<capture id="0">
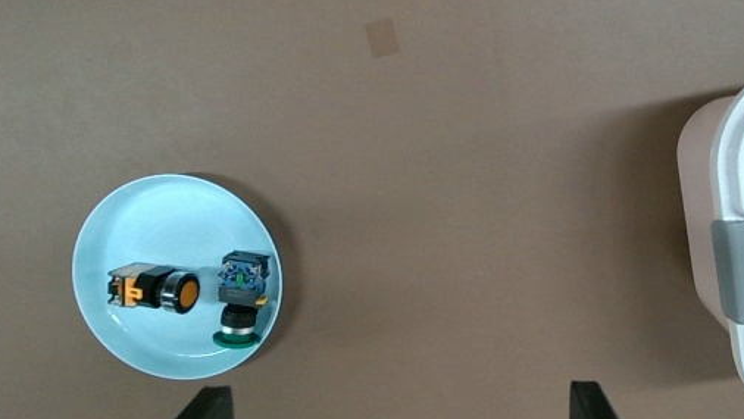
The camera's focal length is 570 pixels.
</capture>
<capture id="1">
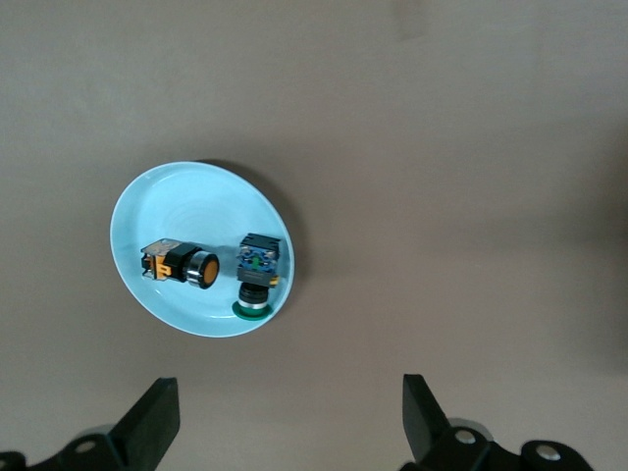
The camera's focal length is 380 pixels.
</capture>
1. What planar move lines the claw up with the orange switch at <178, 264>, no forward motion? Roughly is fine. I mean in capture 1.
Left by 117 mm, up by 23 mm.
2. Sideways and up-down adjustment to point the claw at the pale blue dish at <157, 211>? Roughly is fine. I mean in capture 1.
Left by 148 mm, up by 72 mm.
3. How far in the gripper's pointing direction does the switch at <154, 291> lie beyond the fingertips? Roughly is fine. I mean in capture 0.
306 mm.
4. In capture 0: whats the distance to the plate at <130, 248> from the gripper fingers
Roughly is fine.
435 mm.
